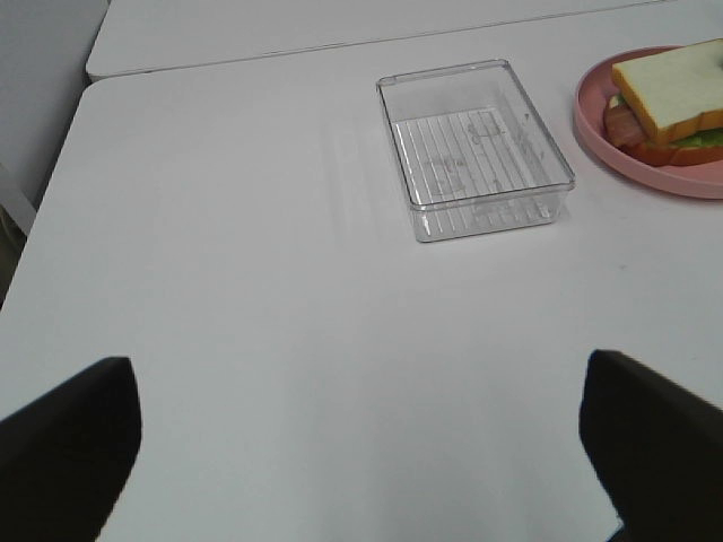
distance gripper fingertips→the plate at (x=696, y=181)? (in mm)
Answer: 449
